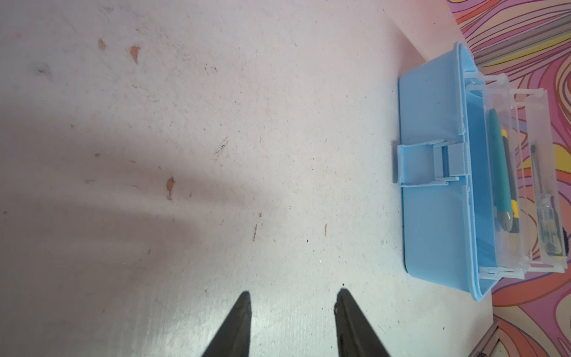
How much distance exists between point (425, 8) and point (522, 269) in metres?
0.425

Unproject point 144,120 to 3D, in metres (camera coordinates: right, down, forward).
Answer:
(-0.070, -0.027, 0.113)

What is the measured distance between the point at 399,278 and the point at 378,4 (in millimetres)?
322

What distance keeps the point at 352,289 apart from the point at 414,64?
33.1 cm

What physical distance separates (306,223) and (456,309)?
39.1cm

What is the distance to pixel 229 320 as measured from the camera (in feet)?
0.250

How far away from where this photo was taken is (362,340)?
6.6 centimetres

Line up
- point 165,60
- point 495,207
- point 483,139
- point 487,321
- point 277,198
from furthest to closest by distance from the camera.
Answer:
1. point 487,321
2. point 483,139
3. point 495,207
4. point 277,198
5. point 165,60

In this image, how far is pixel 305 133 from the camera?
0.182 m

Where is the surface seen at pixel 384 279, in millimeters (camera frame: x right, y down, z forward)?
(108, 103, 240)

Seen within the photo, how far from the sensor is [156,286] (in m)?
0.110

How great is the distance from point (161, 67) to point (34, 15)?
0.147ft

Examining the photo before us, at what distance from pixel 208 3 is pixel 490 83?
380 mm

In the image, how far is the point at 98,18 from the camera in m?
0.105

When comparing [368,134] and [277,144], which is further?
[368,134]

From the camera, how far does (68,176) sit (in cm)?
9.5

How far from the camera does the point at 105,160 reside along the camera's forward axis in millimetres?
102

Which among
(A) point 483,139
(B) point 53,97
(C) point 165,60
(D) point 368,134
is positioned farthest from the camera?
(A) point 483,139

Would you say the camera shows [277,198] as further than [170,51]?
Yes

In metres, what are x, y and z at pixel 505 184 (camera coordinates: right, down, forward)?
(0.284, 0.007, 0.277)

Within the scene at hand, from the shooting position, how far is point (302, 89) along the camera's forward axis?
184mm

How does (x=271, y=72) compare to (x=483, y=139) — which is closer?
(x=271, y=72)

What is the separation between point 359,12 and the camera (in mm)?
249
